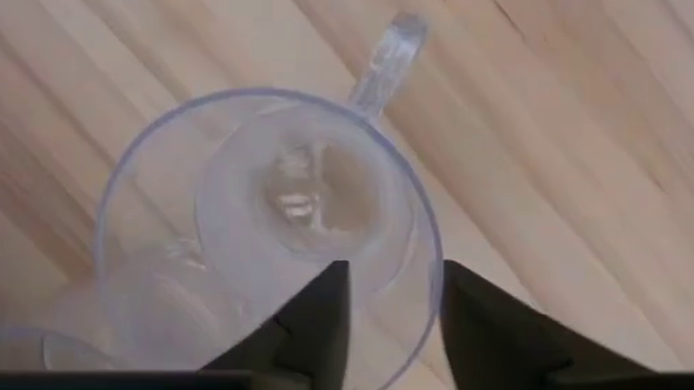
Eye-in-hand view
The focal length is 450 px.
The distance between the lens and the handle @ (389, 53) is 0.16 metres.
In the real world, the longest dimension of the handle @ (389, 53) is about 0.04 metres.
